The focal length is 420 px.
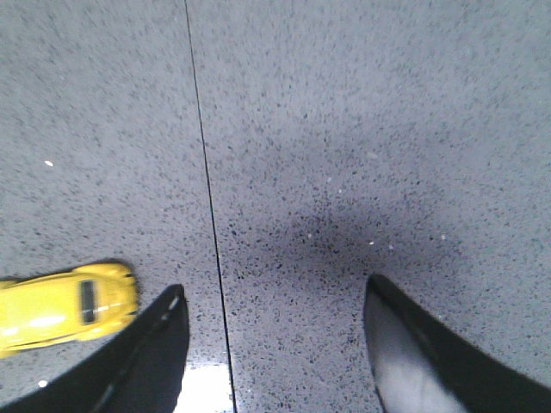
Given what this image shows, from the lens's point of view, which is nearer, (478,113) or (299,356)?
(299,356)

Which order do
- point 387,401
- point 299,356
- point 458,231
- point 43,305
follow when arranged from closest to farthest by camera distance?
point 387,401 < point 43,305 < point 299,356 < point 458,231

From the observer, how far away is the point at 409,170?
319 millimetres

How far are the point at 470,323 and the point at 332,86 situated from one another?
0.198 meters

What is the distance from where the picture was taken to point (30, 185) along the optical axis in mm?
298

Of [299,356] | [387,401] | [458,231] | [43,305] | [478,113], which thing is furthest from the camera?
[478,113]

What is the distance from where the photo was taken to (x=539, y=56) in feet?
1.134

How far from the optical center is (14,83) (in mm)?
312

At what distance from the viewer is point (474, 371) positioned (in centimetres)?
7.0

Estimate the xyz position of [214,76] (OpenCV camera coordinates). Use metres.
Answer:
(-0.044, -0.092, 0.324)

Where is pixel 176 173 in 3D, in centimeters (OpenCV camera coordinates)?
(-6.9, -1.7, 30.7)

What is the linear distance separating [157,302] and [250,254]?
0.198 m

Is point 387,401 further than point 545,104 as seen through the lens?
No

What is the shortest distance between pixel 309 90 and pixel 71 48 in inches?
7.13

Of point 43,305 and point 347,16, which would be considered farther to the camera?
point 347,16

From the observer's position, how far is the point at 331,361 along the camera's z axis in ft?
0.943

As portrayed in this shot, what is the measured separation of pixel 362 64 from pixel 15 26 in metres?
0.266

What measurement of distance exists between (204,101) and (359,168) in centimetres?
12.7

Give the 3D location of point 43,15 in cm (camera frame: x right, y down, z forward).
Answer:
(-17.4, -13.8, 32.4)

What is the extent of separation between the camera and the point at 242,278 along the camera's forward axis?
29.5 cm

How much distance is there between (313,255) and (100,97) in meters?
0.194

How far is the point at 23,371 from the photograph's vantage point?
276 millimetres

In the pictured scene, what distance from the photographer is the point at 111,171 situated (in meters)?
0.304
